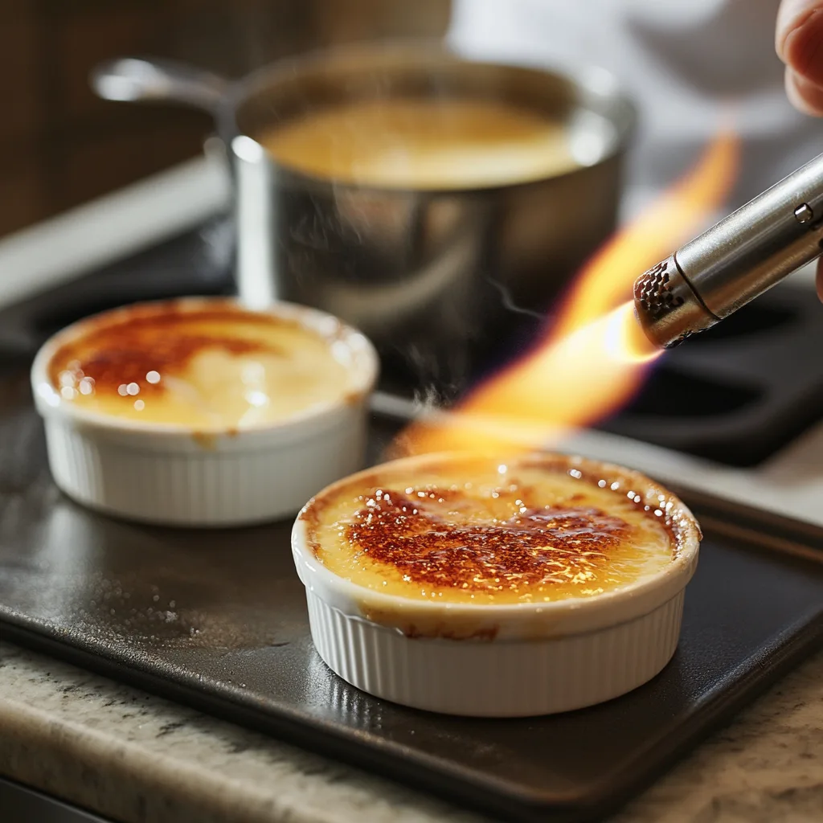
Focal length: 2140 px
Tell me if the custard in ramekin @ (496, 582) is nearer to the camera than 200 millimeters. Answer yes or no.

no

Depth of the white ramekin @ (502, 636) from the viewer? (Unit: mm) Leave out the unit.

547

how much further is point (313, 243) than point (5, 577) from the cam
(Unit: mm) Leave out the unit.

107

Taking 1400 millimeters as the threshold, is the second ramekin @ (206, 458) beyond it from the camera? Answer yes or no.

no

